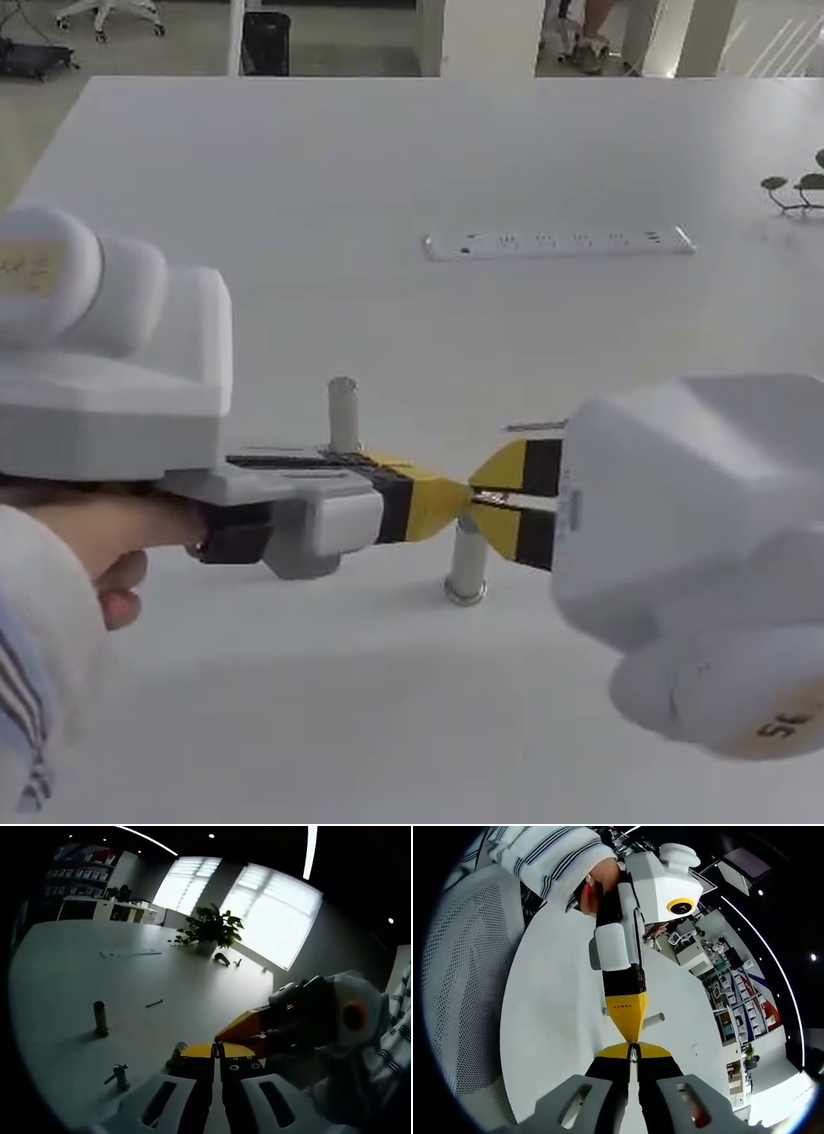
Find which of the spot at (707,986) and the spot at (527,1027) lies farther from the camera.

spot at (707,986)

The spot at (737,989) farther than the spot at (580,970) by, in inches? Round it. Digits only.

139

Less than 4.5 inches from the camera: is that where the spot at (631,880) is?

yes

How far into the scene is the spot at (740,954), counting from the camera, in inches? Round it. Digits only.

153

